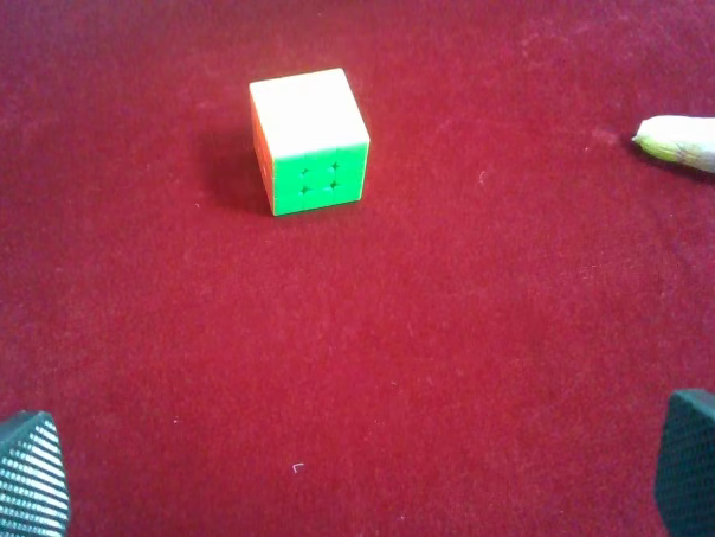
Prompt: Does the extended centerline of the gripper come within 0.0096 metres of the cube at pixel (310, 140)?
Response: No.

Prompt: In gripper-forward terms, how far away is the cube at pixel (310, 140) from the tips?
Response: 293 millimetres.

